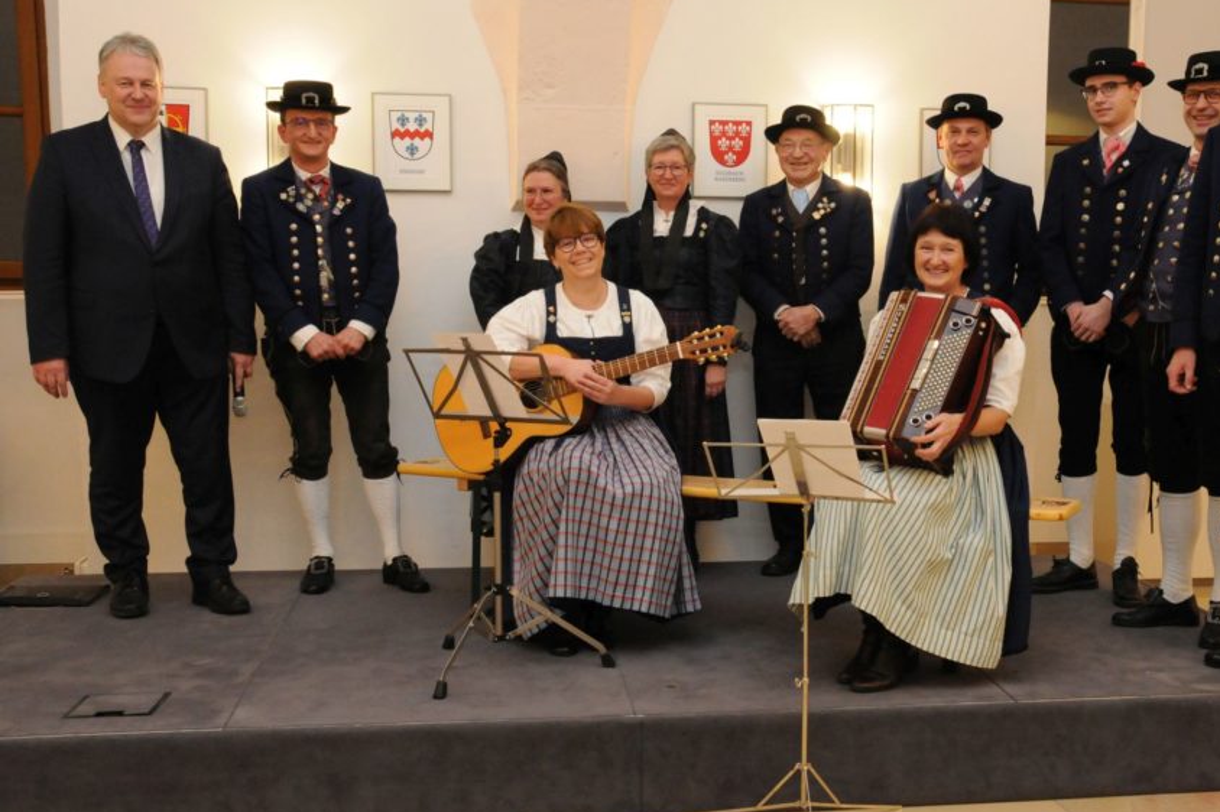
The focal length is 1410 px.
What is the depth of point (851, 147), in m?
5.23
